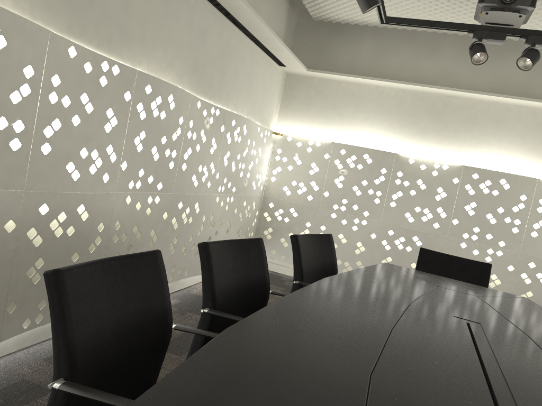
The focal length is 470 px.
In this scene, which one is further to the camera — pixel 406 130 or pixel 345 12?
pixel 406 130

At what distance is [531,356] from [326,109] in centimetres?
357

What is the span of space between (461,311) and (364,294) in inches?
15.4

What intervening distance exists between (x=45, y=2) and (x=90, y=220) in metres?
0.99

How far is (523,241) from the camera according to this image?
13.2 feet

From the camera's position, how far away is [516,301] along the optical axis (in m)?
2.27

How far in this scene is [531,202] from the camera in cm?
399

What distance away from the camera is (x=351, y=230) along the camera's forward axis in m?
4.48

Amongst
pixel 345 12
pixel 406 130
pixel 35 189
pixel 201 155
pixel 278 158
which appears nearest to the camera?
pixel 35 189

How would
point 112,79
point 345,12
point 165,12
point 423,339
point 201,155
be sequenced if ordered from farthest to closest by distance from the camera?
point 345,12 > point 201,155 > point 165,12 > point 112,79 > point 423,339

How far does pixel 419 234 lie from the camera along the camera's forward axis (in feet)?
14.0

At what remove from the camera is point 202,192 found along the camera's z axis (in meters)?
3.40

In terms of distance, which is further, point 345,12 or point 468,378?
point 345,12

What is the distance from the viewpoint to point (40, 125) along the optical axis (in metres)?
1.92

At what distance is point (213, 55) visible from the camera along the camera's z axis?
3282mm

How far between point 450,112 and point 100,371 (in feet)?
13.2

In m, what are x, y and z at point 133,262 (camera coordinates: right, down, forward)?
(-0.37, 0.16, 1.25)

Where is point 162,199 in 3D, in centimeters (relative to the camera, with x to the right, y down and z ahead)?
(-69, -3, 296)

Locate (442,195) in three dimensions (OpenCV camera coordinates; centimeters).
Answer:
(159, -7, 435)

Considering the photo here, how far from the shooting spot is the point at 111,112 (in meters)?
2.41

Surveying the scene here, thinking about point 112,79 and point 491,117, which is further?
point 491,117

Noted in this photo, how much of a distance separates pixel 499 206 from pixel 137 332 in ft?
12.1

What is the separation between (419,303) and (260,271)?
0.63 meters
